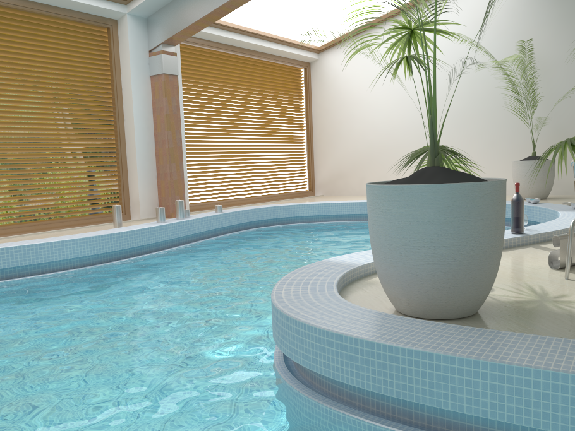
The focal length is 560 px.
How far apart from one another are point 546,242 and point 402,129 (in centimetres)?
704

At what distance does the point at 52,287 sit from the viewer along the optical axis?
16.4ft

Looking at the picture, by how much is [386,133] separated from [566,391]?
34.0 ft

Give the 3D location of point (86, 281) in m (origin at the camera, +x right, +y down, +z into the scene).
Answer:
(-1.90, 0.62, 5.23)

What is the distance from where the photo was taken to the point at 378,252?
106 inches

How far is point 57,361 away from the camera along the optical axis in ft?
9.88

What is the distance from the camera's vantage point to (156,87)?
852cm

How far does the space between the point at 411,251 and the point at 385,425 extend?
77 cm

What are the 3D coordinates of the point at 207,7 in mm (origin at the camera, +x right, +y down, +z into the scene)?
(-1111, -2896, 7780)

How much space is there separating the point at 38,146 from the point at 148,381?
5900 mm

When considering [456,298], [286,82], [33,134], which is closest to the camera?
[456,298]

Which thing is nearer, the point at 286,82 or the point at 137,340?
the point at 137,340

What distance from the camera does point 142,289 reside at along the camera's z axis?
4.78 meters

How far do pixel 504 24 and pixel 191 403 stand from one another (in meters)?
9.95

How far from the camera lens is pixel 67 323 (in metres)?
3.78

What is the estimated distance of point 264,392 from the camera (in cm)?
251

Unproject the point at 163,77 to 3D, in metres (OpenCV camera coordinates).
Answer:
(-1.86, -2.08, 8.41)

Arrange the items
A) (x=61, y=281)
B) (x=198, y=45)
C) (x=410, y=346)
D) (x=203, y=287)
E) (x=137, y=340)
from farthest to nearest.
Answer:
(x=198, y=45), (x=61, y=281), (x=203, y=287), (x=137, y=340), (x=410, y=346)

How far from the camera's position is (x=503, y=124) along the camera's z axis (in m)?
10.5

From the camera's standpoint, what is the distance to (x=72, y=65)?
26.2 feet

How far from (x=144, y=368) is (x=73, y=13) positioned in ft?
21.1

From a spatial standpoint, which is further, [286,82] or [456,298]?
[286,82]

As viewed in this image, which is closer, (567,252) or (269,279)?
(567,252)
